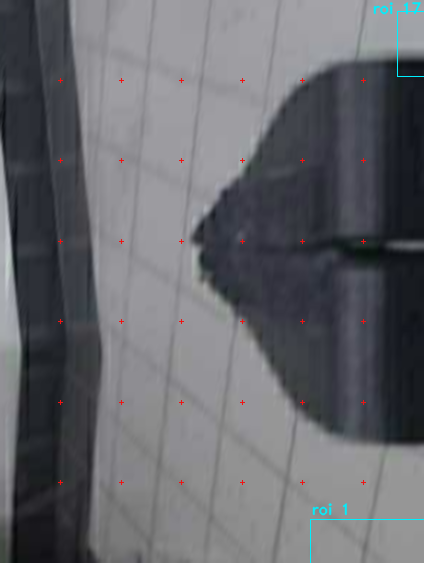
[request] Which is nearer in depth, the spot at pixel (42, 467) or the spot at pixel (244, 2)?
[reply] The spot at pixel (244, 2).
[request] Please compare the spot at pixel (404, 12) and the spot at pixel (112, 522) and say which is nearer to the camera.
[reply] The spot at pixel (404, 12).
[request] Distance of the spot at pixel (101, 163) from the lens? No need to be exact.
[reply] 2.8m.
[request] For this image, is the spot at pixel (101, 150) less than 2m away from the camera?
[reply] No.
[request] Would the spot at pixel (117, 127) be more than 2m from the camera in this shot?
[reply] Yes.
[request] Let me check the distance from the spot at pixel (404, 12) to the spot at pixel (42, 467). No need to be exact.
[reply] 2.1m.
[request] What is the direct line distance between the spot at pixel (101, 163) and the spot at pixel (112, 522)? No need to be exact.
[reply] 1.1m.
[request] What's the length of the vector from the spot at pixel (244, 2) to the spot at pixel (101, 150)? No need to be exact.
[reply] 0.8m.
